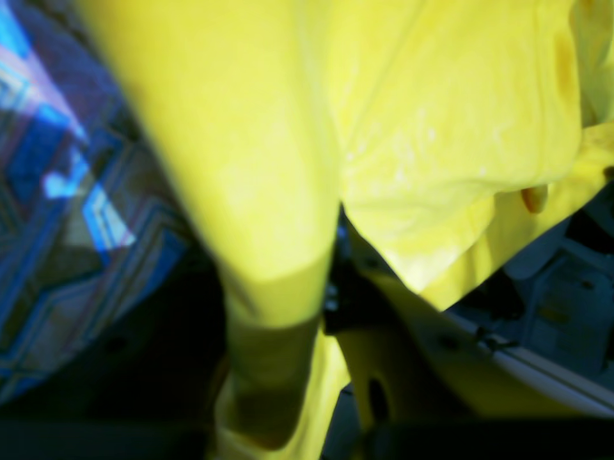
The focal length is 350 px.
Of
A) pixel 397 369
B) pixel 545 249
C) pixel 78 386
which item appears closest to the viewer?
pixel 78 386

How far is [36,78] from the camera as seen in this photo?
0.07 m

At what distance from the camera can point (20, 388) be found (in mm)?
88

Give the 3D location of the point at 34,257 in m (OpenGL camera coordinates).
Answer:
(-0.067, -0.007, -0.082)

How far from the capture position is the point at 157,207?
9.6 centimetres

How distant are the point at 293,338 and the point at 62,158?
2.81 inches

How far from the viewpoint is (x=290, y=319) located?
0.287ft

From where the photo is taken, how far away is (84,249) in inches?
3.46

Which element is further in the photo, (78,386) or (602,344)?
(602,344)

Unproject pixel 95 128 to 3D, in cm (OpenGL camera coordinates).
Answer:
(-5.1, 2.5, -8.2)

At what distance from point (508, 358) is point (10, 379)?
0.27m

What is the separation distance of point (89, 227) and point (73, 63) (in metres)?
0.04

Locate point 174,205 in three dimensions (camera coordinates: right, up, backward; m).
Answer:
(-0.039, 0.007, -0.099)

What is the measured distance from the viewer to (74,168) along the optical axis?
8.2 cm

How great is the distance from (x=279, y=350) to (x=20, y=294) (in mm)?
66

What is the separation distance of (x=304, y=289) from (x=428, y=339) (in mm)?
32

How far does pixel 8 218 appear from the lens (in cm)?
7.6

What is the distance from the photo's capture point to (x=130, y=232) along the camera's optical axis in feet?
0.31

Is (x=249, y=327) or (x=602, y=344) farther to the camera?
(x=602, y=344)

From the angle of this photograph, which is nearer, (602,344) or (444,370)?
(444,370)

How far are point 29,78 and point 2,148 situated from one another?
0.02 meters

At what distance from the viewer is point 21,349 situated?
85mm

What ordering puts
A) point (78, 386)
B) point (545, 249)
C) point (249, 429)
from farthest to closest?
point (545, 249) > point (249, 429) > point (78, 386)
